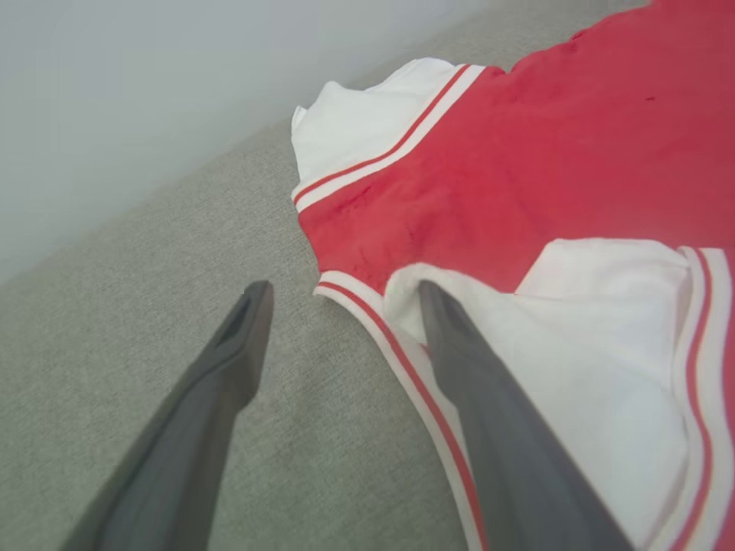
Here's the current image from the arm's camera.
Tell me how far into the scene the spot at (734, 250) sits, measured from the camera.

16.3 cm.

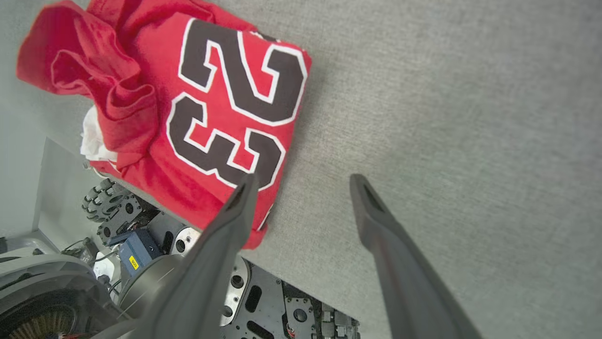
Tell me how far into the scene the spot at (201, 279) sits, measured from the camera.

6.2 cm.

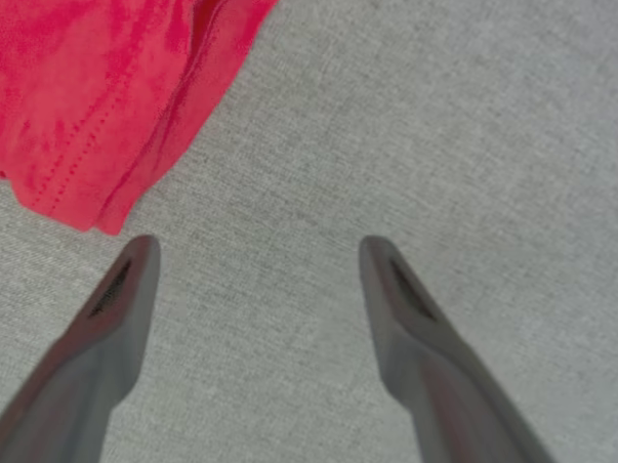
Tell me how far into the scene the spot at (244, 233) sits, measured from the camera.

17.2 cm.

